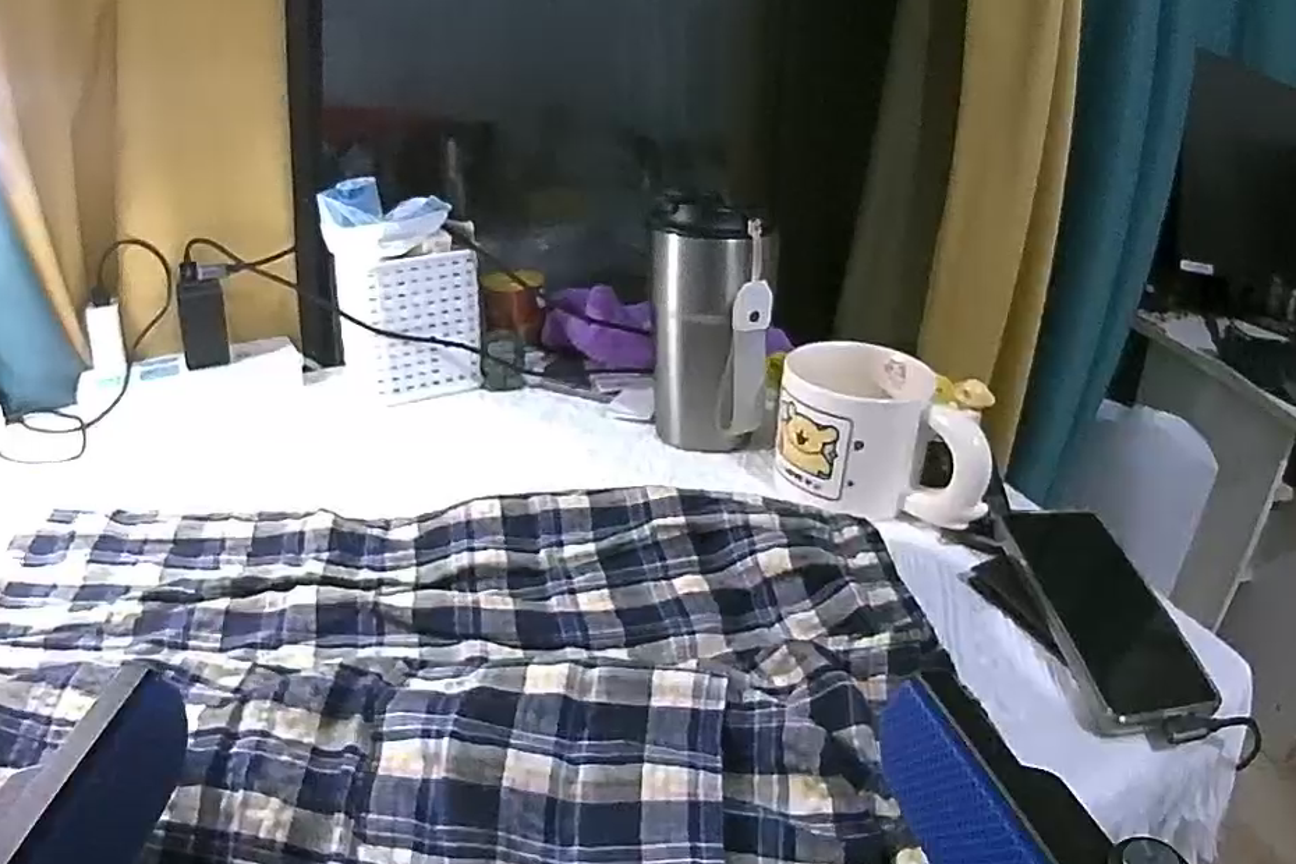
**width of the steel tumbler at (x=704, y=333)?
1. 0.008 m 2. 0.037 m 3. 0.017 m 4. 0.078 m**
4

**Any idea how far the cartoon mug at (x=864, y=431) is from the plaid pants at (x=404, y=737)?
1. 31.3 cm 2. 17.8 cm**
1

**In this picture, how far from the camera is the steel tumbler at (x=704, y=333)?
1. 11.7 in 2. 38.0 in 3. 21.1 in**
3

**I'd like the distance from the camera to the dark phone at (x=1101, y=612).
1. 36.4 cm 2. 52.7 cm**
1

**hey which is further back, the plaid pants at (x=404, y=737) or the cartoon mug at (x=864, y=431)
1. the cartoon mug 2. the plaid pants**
1

